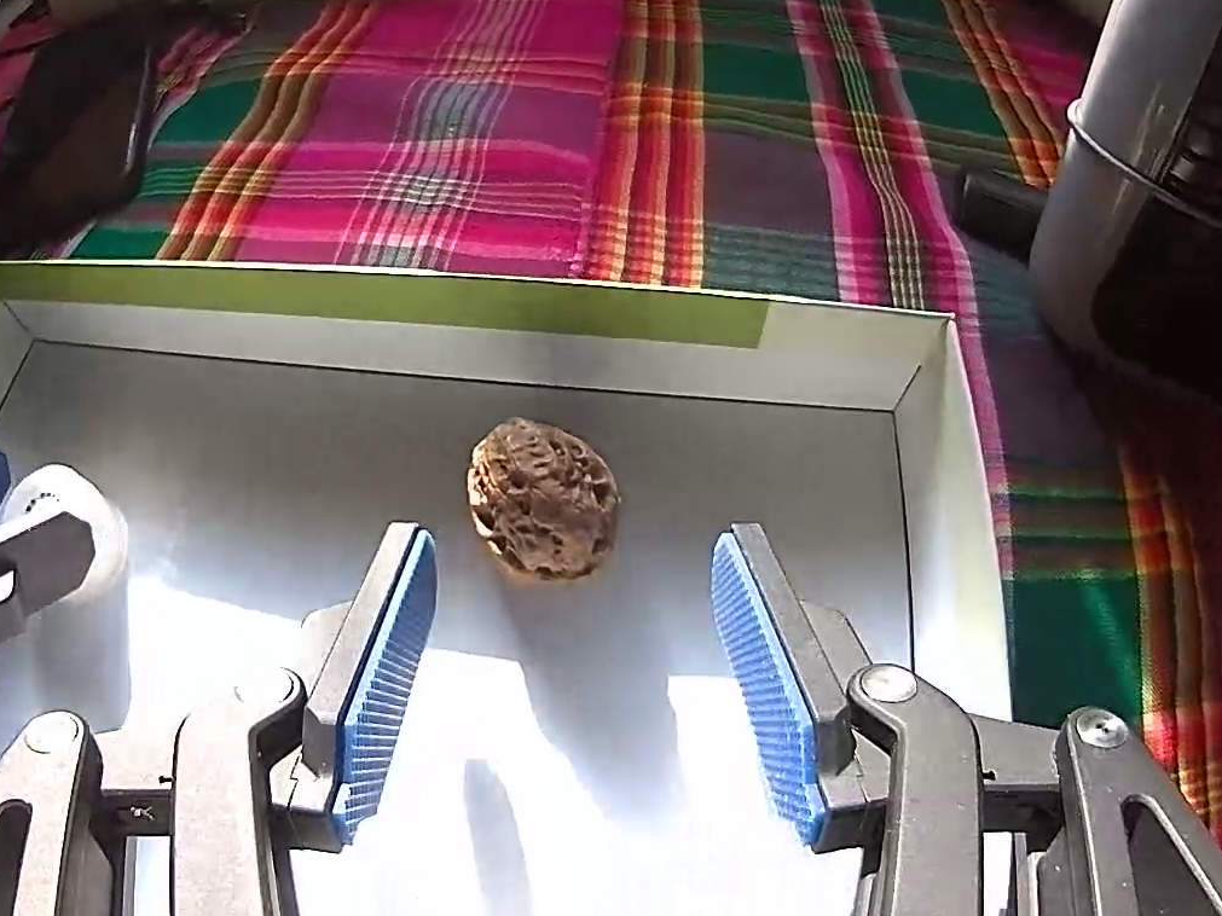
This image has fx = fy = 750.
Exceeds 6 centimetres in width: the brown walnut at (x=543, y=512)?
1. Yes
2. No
2
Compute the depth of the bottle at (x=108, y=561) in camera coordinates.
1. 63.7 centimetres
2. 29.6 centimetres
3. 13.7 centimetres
3
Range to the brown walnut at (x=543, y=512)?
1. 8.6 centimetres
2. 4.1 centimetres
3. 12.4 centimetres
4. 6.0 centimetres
3
